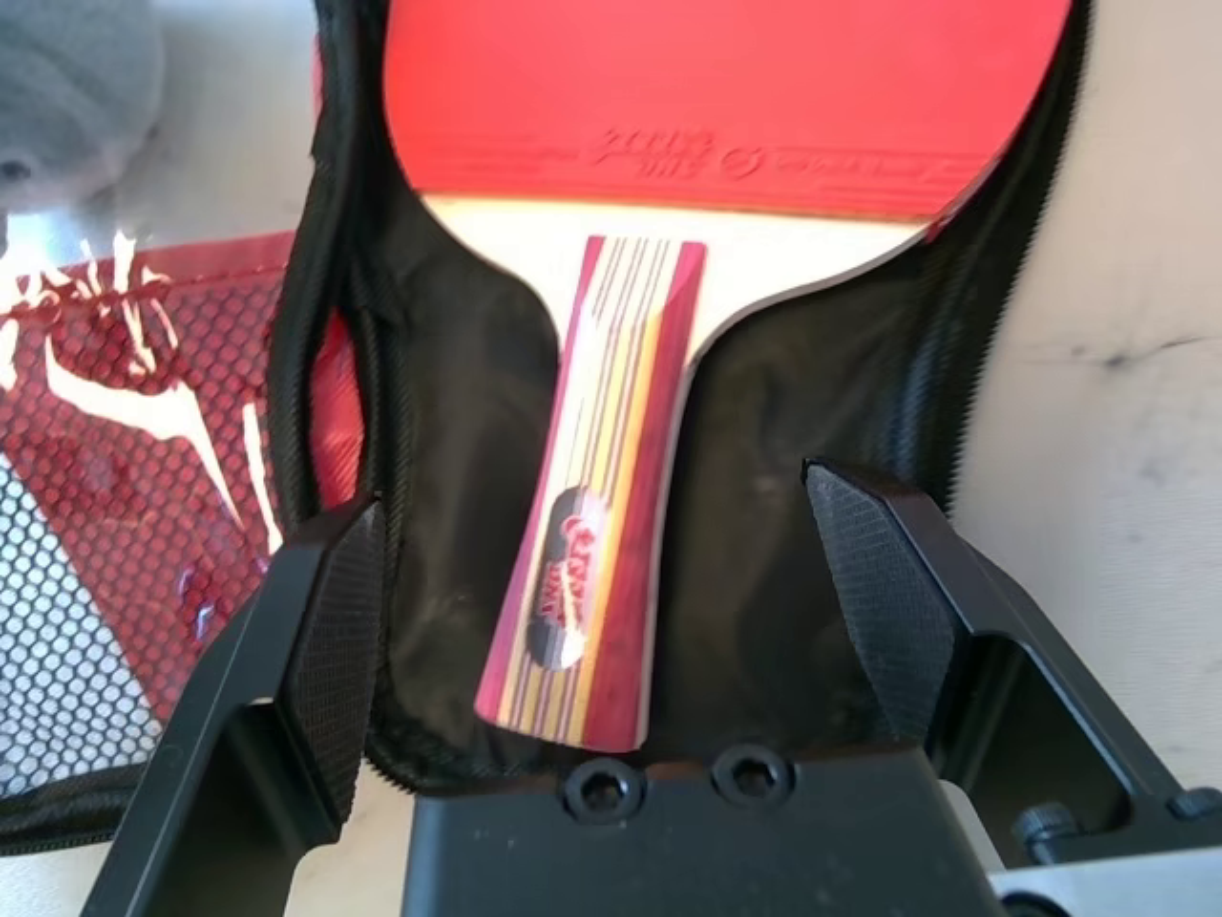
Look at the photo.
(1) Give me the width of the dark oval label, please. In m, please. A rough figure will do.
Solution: 0.01 m.
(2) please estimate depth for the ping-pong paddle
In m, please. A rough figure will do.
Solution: 0.17 m.
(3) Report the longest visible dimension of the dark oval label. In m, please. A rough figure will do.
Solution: 0.04 m.
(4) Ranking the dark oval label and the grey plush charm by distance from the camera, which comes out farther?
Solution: The grey plush charm.
